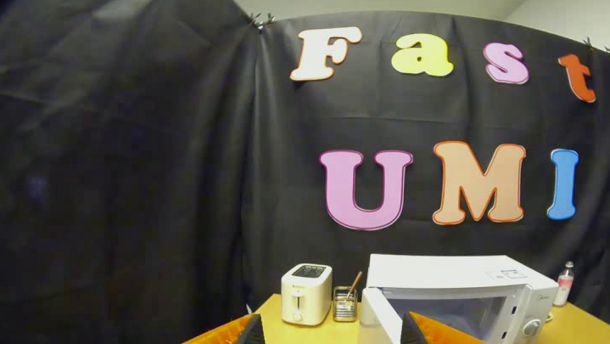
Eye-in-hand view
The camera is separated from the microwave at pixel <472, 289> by 0.367 m.
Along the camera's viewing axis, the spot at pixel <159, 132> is 0.612 m out.
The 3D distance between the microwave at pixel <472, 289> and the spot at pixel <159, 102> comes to 0.832 m.
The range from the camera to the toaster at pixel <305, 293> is 0.625 m.
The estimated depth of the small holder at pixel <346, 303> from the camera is 0.676 m.
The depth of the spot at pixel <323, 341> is 0.542 m.
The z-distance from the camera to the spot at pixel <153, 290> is 0.518 m.
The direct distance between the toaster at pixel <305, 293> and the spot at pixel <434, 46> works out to 1.063 m.
